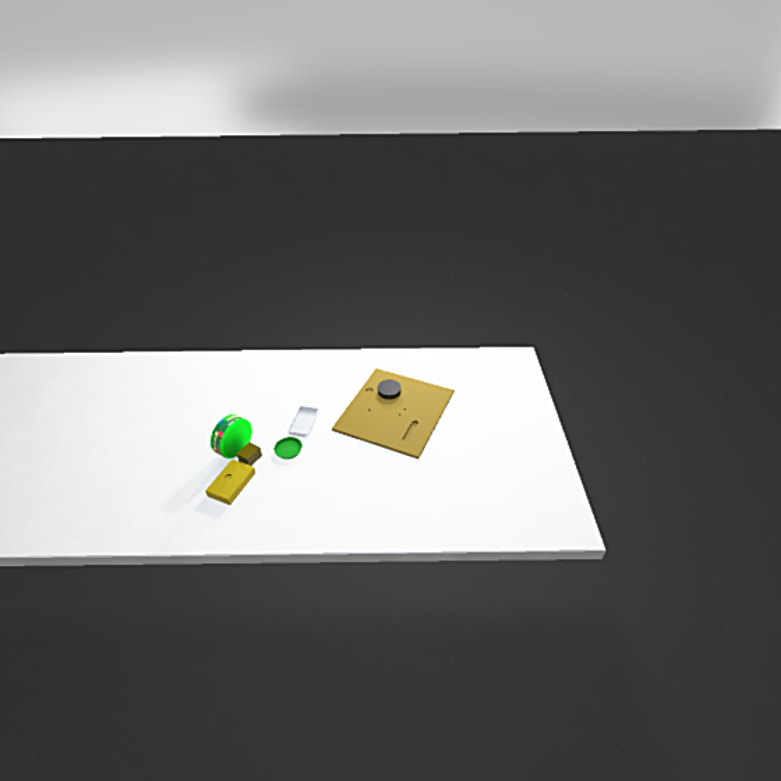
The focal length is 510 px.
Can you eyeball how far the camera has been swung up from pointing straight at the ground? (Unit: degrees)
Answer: 48°
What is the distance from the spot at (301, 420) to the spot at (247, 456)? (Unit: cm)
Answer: 15.2 centimetres
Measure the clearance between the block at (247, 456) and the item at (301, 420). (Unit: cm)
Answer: 7.3 centimetres
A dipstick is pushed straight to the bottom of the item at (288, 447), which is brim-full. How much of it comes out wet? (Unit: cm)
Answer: 0.7 centimetres
